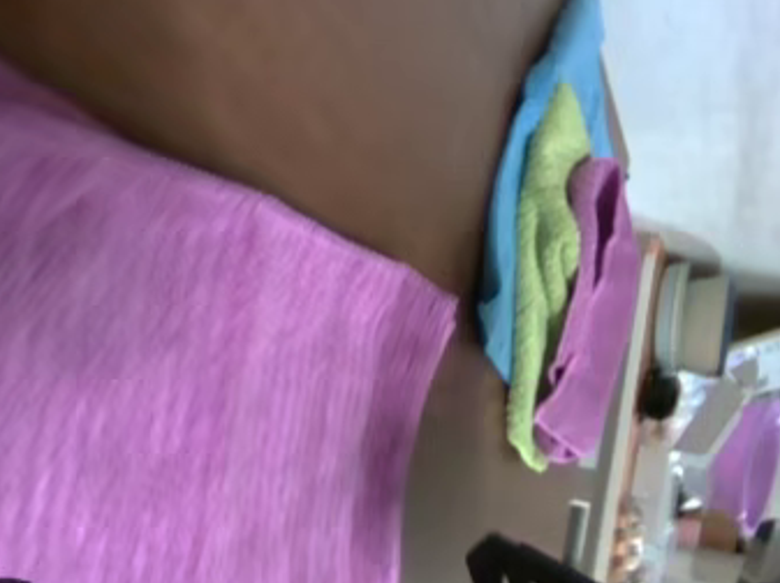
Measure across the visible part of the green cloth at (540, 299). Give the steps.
True size: about 26.9 cm
Edges: (524, 462), (563, 85)
Apparent size = sqrt((563 - 524)^2 + (462 - 85)^2) = 379 px
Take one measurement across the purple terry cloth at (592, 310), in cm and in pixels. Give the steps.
True size: about 23.1 cm
Edges: (570, 461), (615, 161)
Apparent size = sqrt((615 - 570)^2 + (461 - 161)^2) = 303 px
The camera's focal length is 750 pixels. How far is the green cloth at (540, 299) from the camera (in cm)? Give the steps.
Distance = focal length * true size / apparent size = 750 * 26.9 / 379 = 53.2 cm
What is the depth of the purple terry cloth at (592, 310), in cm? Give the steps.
Distance = focal length * true size / apparent size = 750 * 23.1 / 303 = 57.2 cm
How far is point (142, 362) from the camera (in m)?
0.209
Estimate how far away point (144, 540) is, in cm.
21.9
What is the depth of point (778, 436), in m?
1.769
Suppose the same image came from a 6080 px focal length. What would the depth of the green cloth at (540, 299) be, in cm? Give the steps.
Distance = focal length * true size / apparent size = 6080 * 26.9 / 379 = 431.5 cm
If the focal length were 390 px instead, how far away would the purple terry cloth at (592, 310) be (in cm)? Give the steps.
Distance = focal length * true size / apparent size = 390 * 23.1 / 303 = 29.7 cm
